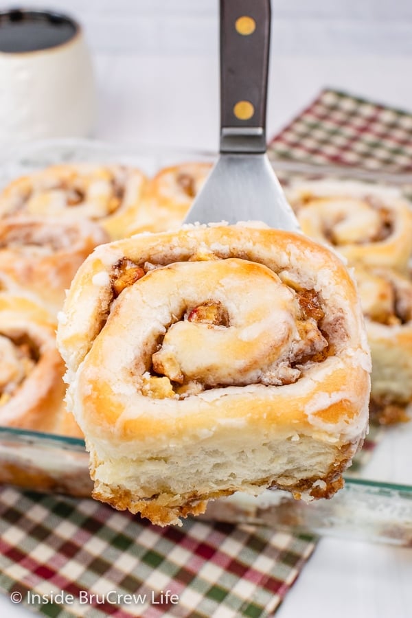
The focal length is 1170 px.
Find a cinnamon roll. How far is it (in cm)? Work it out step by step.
Location: (214, 367)
Opposite edges: (66, 378), (368, 358)
Size in pixels = √((368 − 66)² + (378 − 358)²) = 303 px
True size ≈ 8.5 cm
Distance from the camera = focal length × true size ÷ size in pixels = 1170 × 8.5 ÷ 303 = 32.8 cm
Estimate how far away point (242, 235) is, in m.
0.351
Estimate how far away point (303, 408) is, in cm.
31.7
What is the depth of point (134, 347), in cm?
32.8
